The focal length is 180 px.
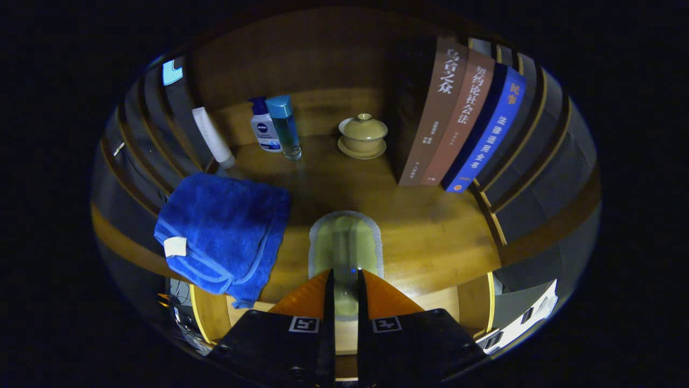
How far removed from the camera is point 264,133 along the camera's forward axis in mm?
270

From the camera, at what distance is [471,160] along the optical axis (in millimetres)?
197

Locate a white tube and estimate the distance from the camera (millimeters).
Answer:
[213,138], 226 millimeters

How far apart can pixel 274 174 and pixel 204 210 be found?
0.150 meters

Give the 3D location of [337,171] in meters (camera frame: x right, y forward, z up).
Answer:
(-0.020, 0.292, 0.057)

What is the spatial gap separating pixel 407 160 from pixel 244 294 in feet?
0.930

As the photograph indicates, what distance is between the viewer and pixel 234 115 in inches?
10.37

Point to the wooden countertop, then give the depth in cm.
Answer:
(430, 226), 23.4 cm

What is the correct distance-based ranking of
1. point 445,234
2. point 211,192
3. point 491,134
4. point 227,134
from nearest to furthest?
point 491,134, point 211,192, point 445,234, point 227,134

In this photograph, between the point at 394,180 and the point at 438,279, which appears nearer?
the point at 438,279

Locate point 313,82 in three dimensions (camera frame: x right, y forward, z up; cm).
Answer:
(-6.2, 23.5, 23.6)

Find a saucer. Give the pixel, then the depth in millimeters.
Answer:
(362,155), 293 millimeters

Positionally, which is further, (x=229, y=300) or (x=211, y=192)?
(x=229, y=300)

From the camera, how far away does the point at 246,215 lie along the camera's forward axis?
17.7 centimetres

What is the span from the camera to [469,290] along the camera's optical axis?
0.225m

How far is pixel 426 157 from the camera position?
0.218 m

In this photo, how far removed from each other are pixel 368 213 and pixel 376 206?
1.7 cm

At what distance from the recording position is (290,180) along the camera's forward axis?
281 mm

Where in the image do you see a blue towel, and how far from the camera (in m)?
(224, 232), 0.161 m

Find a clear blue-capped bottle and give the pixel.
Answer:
[284, 127]

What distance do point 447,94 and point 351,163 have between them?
20.7cm

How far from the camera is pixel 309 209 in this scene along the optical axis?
251 mm
